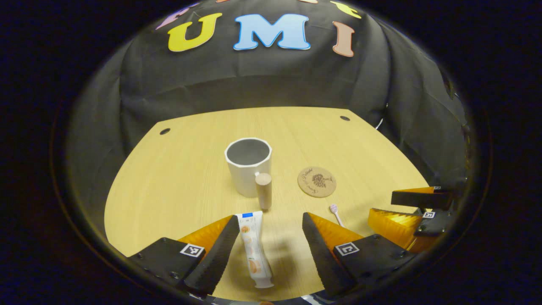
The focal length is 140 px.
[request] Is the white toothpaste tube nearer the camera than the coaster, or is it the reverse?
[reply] white toothpaste tube
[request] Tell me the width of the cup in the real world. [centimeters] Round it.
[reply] 7
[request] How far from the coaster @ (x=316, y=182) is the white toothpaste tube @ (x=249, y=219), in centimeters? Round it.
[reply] 18
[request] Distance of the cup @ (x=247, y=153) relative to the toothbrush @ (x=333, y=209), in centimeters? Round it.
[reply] 22
